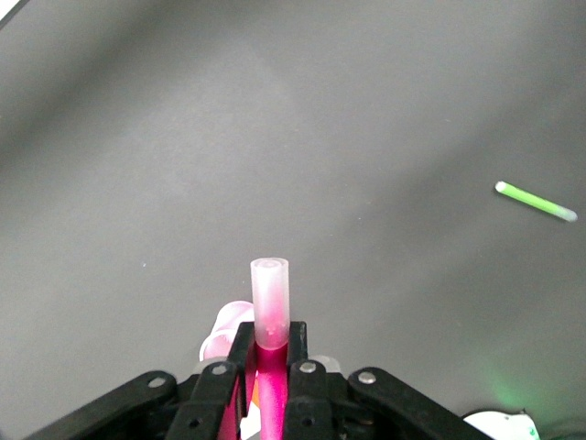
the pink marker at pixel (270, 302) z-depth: 14.4 centimetres
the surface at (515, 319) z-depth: 58.5 centimetres
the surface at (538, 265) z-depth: 56.1 centimetres
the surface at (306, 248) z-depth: 55.7 centimetres
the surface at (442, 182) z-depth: 53.0 centimetres
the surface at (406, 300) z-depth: 57.7 centimetres
